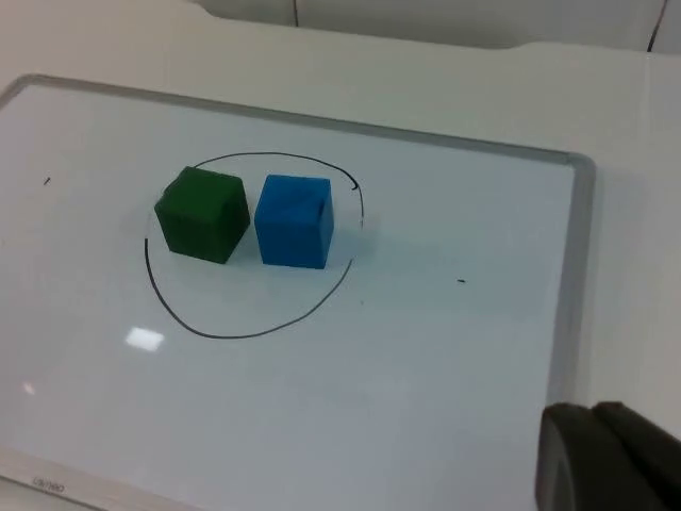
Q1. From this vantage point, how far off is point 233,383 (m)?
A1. 0.429

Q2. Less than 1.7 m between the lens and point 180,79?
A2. yes

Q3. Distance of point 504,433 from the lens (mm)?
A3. 397

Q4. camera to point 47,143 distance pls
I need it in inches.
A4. 24.1

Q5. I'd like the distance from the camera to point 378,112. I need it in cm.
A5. 63.0

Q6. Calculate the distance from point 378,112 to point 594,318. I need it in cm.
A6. 29.2

